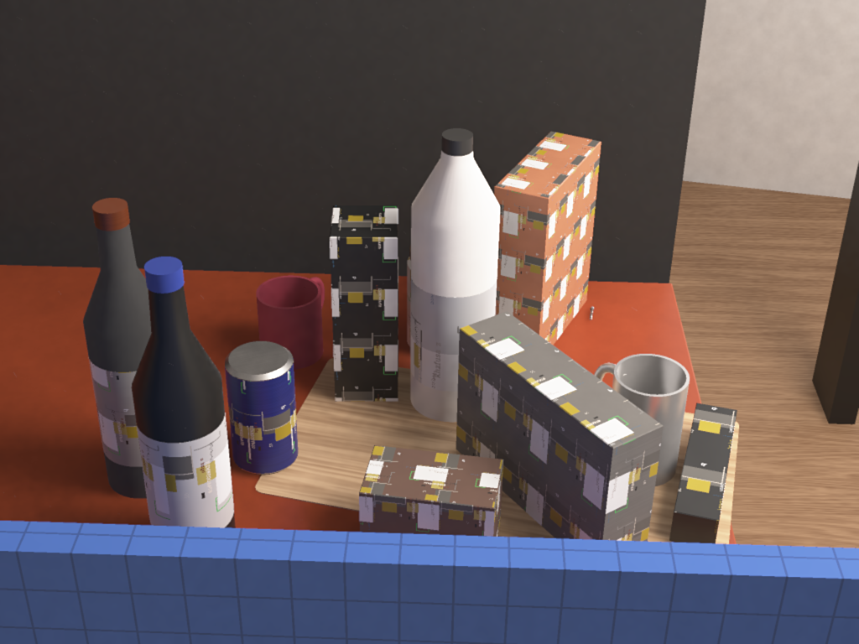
Operator: Say the depth of the can at (262, 407). In m, please. No need to be exact. Tell me briefly.
Robot: Somewhere near 1.2 meters.
Operator: I'm trying to figure out how much farther back the surface at (18, 286) is than the surface at (684, 454). Any idea, in m? No need to be exact. Tell me briefly.
Robot: 0.3 meters behind.
Operator: What distance is there between the bottle at (117, 345) and the box at (365, 302), in m? No need to be exact. Tell me briefly.
Robot: Looks like 0.3 meters.
Operator: Give me the depth of the bottle at (117, 345). In m, please. No need to be exact. Tell me briefly.
Robot: Estimated at 1.1 meters.
Operator: how far away is the can at (262, 407) from the surface at (651, 475)
In m, please. No need to be exact. Tell me briefly.
Robot: Around 0.4 meters, point to point.
Operator: what is distance of the surface at (651, 475) to the camera
In m, please. No need to be exact. Tell me briefly.
Robot: I'd say 1.1 meters.
Operator: Which is closer to where the photo was taken from, the surface at (591, 561) or the box at (365, 302)? Tell me briefly.
Robot: The surface at (591, 561) sits closer.
